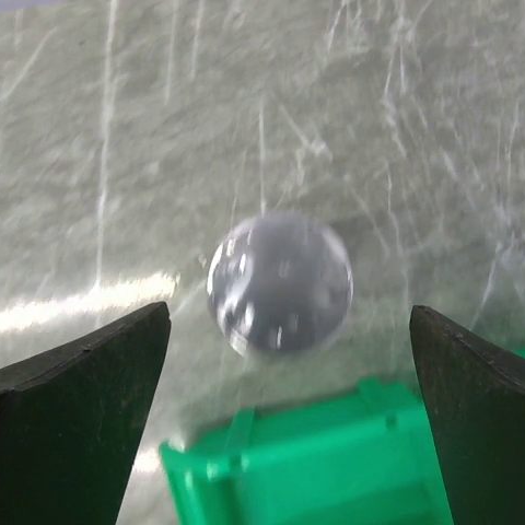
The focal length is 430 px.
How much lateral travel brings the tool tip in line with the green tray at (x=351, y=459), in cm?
4.1 centimetres right
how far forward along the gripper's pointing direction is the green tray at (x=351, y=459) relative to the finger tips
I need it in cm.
0.8 centimetres
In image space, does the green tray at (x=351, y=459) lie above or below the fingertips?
below
